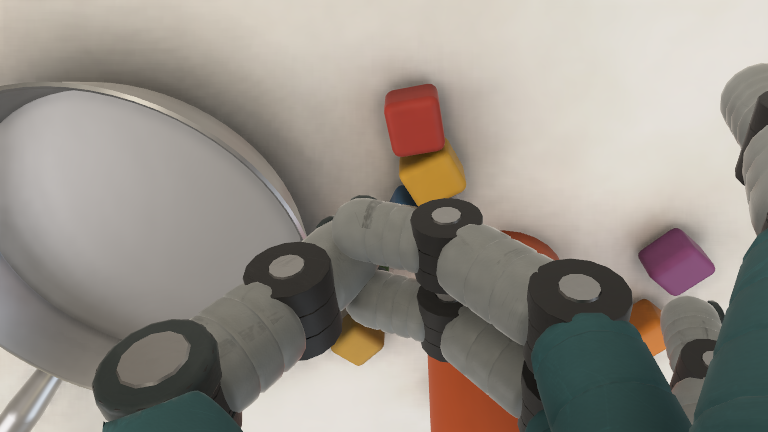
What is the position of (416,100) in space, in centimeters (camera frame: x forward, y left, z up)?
(21.8, -1.4, 4.9)

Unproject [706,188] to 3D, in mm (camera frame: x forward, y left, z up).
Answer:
(259, -161, 14)

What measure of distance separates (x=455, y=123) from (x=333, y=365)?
186 millimetres

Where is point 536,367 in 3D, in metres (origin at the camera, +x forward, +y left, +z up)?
(0.089, -0.026, -0.026)

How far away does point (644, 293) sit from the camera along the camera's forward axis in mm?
298

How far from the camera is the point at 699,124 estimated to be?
0.240 metres

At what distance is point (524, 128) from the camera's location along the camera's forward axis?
245 millimetres

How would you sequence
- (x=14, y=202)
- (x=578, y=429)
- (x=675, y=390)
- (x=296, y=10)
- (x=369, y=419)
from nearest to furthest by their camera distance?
1. (x=578, y=429)
2. (x=675, y=390)
3. (x=296, y=10)
4. (x=14, y=202)
5. (x=369, y=419)

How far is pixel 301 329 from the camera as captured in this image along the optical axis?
4.50 inches

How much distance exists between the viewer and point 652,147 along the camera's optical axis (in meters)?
0.248

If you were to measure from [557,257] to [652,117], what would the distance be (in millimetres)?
86

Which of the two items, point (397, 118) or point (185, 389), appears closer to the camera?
point (185, 389)

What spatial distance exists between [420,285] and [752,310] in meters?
0.082

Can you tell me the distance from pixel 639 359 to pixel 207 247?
0.813 ft

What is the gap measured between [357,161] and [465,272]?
161mm

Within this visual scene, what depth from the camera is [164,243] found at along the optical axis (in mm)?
285

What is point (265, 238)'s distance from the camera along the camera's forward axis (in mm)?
280

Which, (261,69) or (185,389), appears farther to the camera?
(261,69)

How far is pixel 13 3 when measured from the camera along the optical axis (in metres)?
0.222

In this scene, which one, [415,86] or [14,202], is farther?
[14,202]

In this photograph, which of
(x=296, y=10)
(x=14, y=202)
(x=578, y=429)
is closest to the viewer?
(x=578, y=429)

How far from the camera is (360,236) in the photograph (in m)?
0.120

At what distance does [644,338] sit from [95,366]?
322 mm
